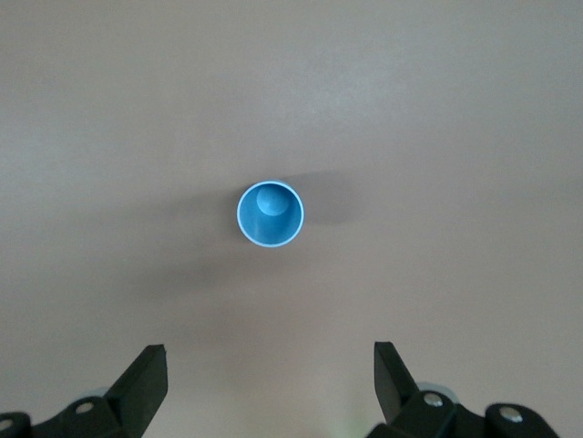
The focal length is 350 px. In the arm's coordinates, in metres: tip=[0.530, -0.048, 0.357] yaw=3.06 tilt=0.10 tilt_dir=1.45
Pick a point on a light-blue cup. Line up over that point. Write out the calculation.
Light-blue cup: pixel (270, 209)
Going straight down, the gripper lands at: (284, 209)
Error right in the picture ≈ -0.021 m
Error up in the picture ≈ -0.001 m
Picture right, in the arm's axes = (cos(yaw), sin(yaw)) = (cos(3.06), sin(3.06)) = (-0.997, 0.082)
Picture up, in the arm's axes = (-sin(yaw), cos(yaw)) = (-0.082, -0.997)
Move = error right * picture right + error up * picture up = -0.021 * (-0.997, 0.082) + (-0.001) * (-0.082, -0.997) = (0.021, -0.001) m
Goal = tip + move = (0.530, -0.048) + (0.021, -0.001) = (0.551, -0.049) m
Distance to move = sqrt(0.021^2 + (-0.001)^2) = 0.021 m
Lined up before moving (within 0.02 m)? 0.021 >= 0.02, so no
